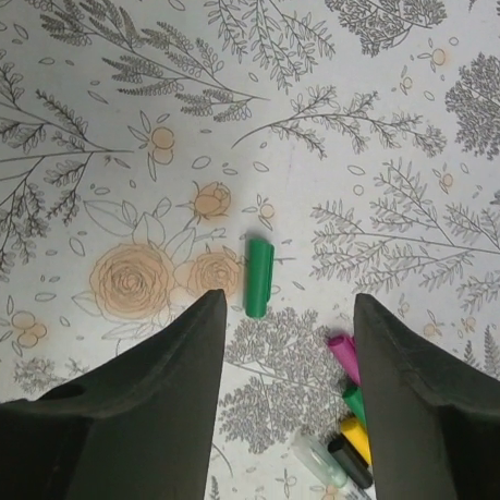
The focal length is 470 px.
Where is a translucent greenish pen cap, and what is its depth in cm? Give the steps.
Pixel: (260, 250)
Opposite edges: (256, 317), (261, 239)
Span in the image = sqrt((261 - 256)**2 + (317 - 239)**2) = 78 px
Actual span ~ 4.2 cm
Depth = focal length * actual span / span in the image = 470 * 4.2 / 78 = 25.3 cm
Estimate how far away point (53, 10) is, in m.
0.198
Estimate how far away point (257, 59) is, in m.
0.233
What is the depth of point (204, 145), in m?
0.231
